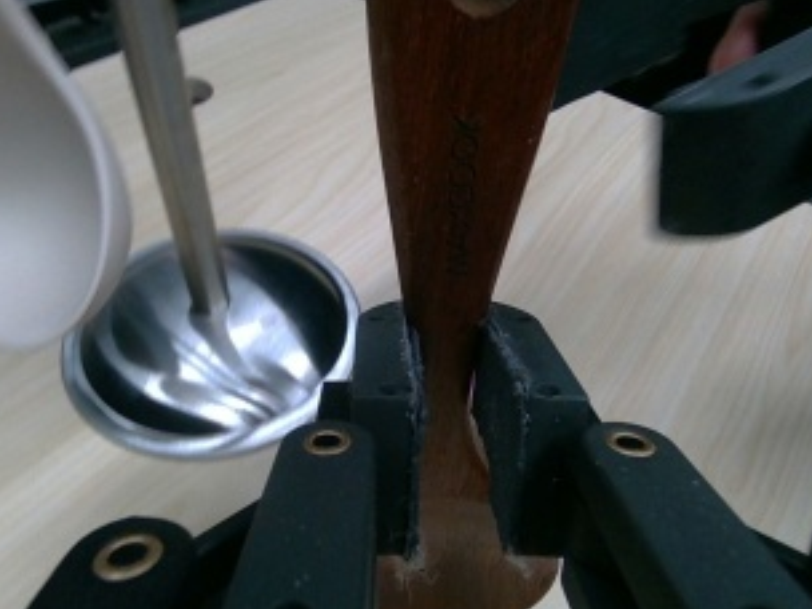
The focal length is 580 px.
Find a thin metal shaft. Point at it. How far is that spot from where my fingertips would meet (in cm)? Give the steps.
Where the fingertips would meet: at (442, 354), depth ≈ 11.4 cm
Thin metal shaft: at (166, 148), depth ≈ 21.3 cm
Ahead = object depth − fingertip depth = 21.3 − 11.4 = 9.9 cm
Right of the fingertips ≈ -9.3 cm
Down from the fingertips ≈ -6.9 cm
Distance = √(ahead² + right² + down²) = √(9.9² + (-9.3)² + (-6.9)²) = 15.2 cm
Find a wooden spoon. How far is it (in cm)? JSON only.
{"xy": [466, 49], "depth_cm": 6.8}
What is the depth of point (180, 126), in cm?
20.8
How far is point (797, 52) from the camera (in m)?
0.078
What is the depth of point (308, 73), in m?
0.485
